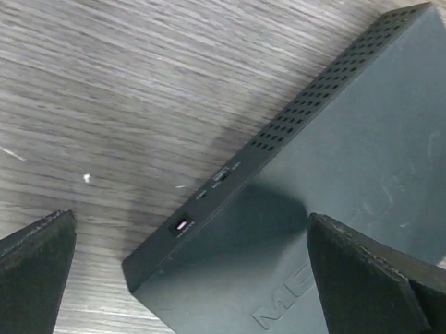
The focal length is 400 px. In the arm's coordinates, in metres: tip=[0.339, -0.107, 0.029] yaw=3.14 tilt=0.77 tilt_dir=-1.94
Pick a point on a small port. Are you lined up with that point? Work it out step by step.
Small port: at (182, 225)
Spot straight below the gripper: (190, 221)
Error right in the picture: about -0.002 m
Error up in the picture: about -0.002 m
Picture right, in the arm's axes = (cos(yaw), sin(yaw)) = (cos(3.14), sin(3.14)) = (-1.000, 0.002)
Picture up, in the arm's axes = (-sin(yaw), cos(yaw)) = (-0.002, -1.000)
Move = error right * picture right + error up * picture up = -0.002 * (-1.000, 0.002) + (-0.002) * (-0.002, -1.000) = (0.002, 0.002) m
Target = tip + move = (0.339, -0.107) + (0.002, 0.002) = (0.341, -0.105) m
Distance to move = sqrt(0.002^2 + 0.002^2) = 0.003 m
Lined up (within 0.02 m)? 0.003 < 0.02, so yes
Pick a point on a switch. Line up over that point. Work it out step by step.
Switch: at (349, 171)
Spot straight below the gripper: (190, 221)
Error right in the picture: about 0.062 m
Error up in the picture: about 0.017 m
Picture right, in the arm's axes = (cos(yaw), sin(yaw)) = (cos(3.14), sin(3.14)) = (-1.000, 0.002)
Picture up, in the arm's axes = (-sin(yaw), cos(yaw)) = (-0.002, -1.000)
Move = error right * picture right + error up * picture up = 0.062 * (-1.000, 0.002) + 0.017 * (-0.002, -1.000) = (-0.062, -0.017) m
Target = tip + move = (0.339, -0.107) + (-0.062, -0.017) = (0.277, -0.124) m
Distance to move = sqrt((-0.062)^2 + (-0.017)^2) = 0.064 m
Lined up already (within 0.02 m)? 0.064 >= 0.02, so no
